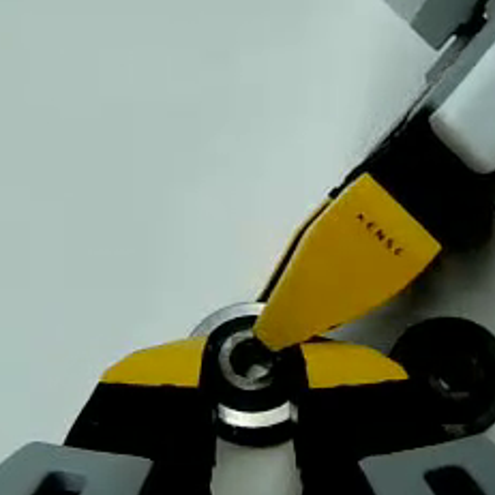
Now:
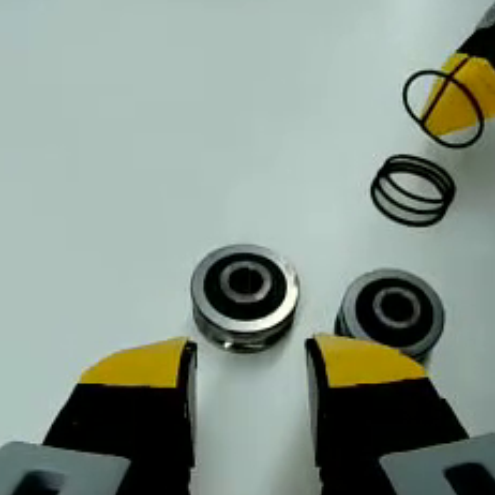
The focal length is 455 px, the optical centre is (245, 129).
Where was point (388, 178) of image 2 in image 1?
hidden
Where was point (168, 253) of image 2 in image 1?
[151, 316]
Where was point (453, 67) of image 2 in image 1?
moved
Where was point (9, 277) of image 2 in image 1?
out of view
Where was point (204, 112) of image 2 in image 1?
[176, 121]
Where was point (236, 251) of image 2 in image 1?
[234, 315]
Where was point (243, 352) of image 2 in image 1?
[260, 436]
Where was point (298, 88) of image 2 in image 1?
[283, 78]
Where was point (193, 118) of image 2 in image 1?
[164, 131]
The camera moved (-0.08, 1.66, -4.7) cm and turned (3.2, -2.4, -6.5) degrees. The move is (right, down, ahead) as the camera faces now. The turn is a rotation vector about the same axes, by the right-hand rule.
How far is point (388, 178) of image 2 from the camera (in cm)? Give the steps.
In image 1: hidden, so can't triangulate
Depth ≈ 24.2 cm
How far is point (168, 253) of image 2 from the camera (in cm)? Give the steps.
In image 1: (151, 316)
Lens distortion: too large to triangulate
Depth ≈ 19.9 cm
